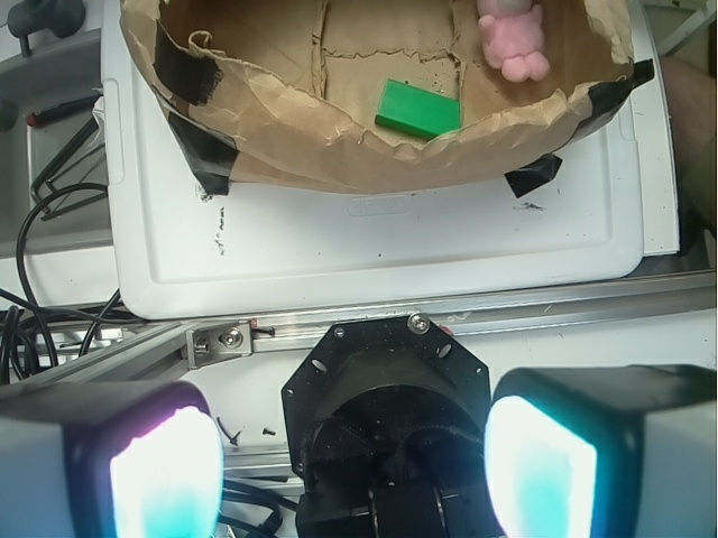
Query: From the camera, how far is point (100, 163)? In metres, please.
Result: Around 0.363 m.
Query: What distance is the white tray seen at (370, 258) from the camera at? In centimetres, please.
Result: 29.2 cm or so.
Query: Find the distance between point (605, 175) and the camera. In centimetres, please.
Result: Point (605, 175) sits about 28.6 cm away.
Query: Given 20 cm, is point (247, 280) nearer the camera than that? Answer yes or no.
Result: No.
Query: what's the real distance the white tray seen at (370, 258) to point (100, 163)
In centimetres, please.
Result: approx 29.5 cm
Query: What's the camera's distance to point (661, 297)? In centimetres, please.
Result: Roughly 28.5 cm.
